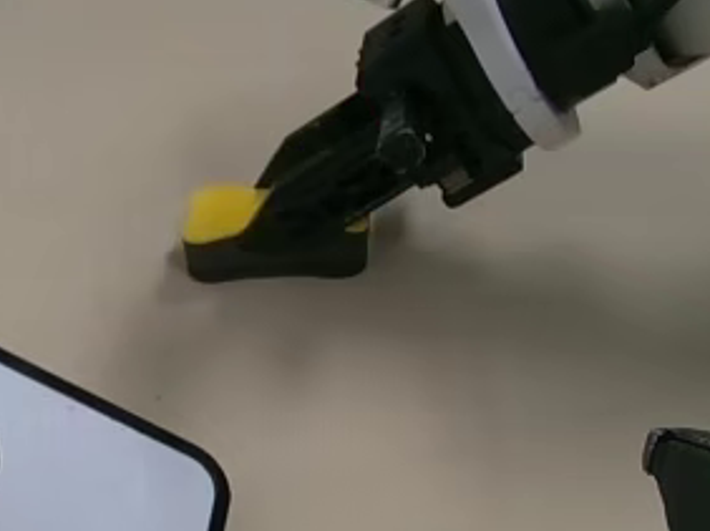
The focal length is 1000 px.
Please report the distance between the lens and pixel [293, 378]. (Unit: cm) 36.8 centimetres.
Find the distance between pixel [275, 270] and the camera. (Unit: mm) 388 millimetres.
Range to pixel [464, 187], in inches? 14.0 inches.
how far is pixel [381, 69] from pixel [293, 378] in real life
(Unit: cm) 11.4 centimetres.
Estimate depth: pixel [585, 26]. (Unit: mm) 317 millimetres.
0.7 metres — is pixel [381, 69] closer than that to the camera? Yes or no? Yes.
